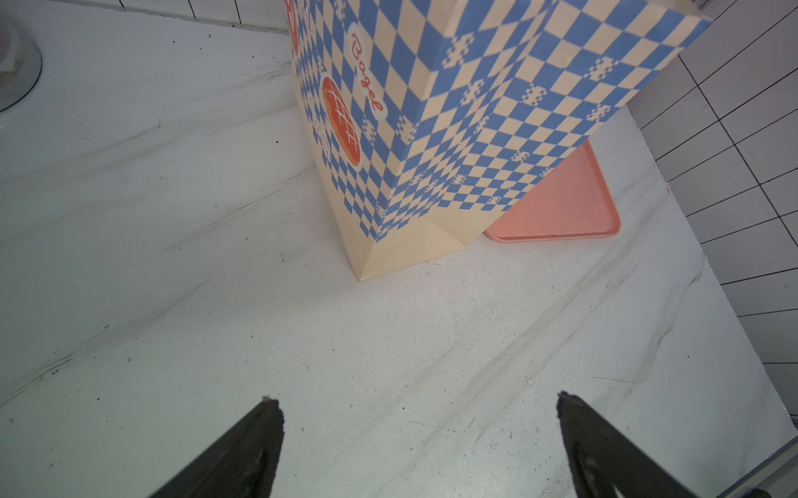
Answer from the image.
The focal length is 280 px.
Lining the jaws up with the paper bag at x=450, y=96 requires a translation of 2cm to the right and 9cm up.
Projected onto the approach axis, the distance from the fingertips to the paper bag at x=450, y=96 comes to 7cm.
